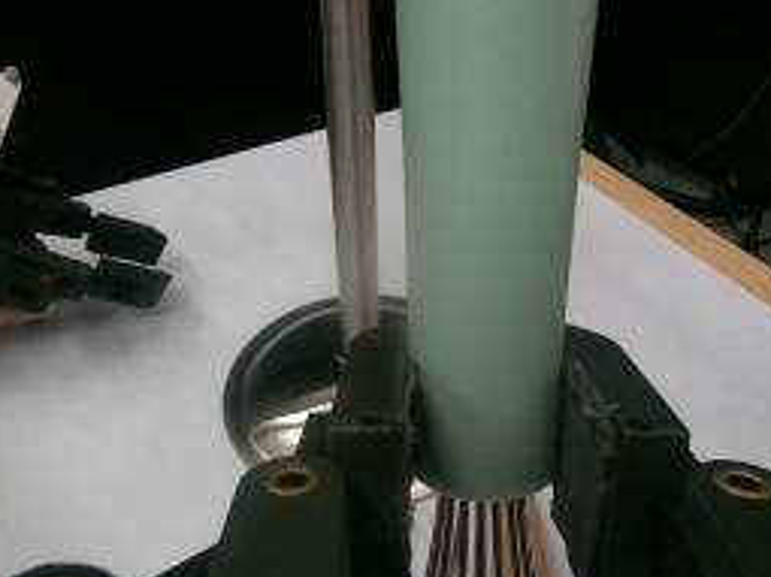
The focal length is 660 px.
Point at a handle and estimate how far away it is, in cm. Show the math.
Position in the image: (494, 215)
Edges: (406, 243), (569, 243)
Apparent size = 569 - 406 = 163 px
True size ≈ 2.1 cm
Depth = focal length · true size / apparent size = 660 · 2.1 / 163 = 8.5 cm
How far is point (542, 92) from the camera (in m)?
0.075
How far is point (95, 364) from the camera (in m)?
0.361
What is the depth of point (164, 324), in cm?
38.4
